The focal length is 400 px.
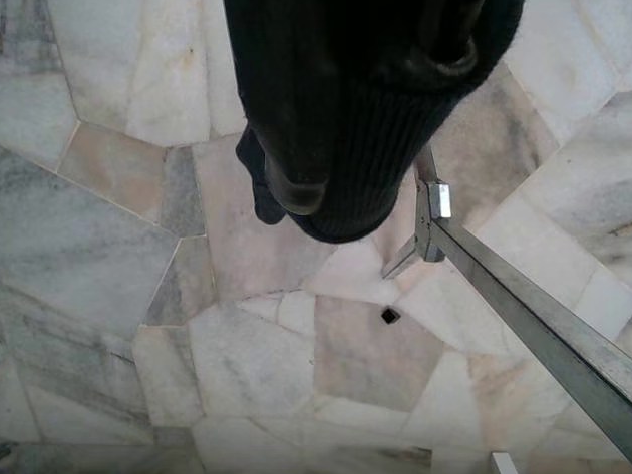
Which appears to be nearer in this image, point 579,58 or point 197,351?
point 579,58

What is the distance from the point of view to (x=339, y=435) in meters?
0.905

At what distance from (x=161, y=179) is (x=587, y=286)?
0.809m

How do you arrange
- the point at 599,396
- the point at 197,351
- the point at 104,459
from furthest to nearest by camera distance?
the point at 104,459 > the point at 197,351 > the point at 599,396

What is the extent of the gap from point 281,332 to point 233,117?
1.377 ft

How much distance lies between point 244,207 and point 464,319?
18.74 inches

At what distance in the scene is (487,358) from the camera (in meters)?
0.821

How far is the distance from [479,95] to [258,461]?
2.954 feet

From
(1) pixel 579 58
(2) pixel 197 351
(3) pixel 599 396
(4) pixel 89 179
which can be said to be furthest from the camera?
(2) pixel 197 351

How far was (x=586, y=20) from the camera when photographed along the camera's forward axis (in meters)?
0.600

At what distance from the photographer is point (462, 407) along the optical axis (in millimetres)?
870

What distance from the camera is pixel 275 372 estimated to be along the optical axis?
33.24 inches

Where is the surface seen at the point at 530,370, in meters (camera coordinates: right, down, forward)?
(0.446, 0.278, 0.831)

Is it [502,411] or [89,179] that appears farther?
[502,411]

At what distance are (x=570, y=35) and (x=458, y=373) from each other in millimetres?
636

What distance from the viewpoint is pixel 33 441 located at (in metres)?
0.930

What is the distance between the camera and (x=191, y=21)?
2.039ft

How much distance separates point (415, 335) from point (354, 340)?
12.3cm

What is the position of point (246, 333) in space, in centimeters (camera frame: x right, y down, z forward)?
(-14.1, 19.5, 81.1)

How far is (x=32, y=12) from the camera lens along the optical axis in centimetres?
62.9

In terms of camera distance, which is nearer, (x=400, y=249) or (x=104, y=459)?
(x=400, y=249)

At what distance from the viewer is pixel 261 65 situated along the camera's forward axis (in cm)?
7.9

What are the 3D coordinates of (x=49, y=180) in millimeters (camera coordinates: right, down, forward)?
(-478, -101, 717)
